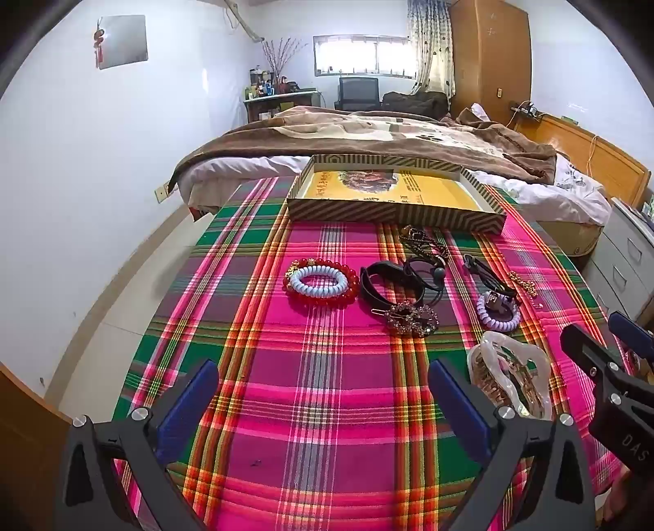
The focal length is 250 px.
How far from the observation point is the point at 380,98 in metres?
2.137

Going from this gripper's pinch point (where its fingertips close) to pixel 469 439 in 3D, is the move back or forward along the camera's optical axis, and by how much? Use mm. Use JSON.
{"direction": "back", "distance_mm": 67}

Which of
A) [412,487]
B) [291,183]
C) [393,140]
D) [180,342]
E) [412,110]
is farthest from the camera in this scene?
[412,110]

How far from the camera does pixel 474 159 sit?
80.9 centimetres

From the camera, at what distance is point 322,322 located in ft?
0.727

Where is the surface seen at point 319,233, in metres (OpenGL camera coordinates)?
(-0.006, 0.069, -0.324)

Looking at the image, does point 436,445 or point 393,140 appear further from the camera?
point 393,140

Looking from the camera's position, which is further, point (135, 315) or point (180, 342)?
point (135, 315)

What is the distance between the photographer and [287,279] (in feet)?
0.830

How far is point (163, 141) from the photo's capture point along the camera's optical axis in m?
1.171

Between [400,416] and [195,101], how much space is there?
85.09 inches

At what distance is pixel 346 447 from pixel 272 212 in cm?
33.7

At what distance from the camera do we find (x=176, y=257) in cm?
119.4

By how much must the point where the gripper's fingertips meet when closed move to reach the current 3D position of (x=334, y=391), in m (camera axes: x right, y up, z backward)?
(0.008, -0.043, -0.043)

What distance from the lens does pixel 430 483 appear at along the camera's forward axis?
0.115 metres

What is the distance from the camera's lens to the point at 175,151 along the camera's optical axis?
131.1 centimetres

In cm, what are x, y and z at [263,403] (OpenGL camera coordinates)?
(-4.5, -8.7, -16.8)

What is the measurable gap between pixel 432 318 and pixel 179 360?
23.0 centimetres

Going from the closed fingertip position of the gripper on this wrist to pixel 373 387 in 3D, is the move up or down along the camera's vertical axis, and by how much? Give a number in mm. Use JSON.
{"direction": "down", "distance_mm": 41}

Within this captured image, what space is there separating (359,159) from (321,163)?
0.082m

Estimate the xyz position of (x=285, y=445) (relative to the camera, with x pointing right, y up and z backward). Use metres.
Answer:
(-0.026, -0.108, -0.145)

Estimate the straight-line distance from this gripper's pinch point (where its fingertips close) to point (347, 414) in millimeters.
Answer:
65

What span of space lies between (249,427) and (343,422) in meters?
0.067

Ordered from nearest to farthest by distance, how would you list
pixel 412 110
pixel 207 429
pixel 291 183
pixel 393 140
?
1. pixel 207 429
2. pixel 291 183
3. pixel 393 140
4. pixel 412 110

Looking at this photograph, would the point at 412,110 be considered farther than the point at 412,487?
Yes

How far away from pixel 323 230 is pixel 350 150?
0.573 meters

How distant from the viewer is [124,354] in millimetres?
767
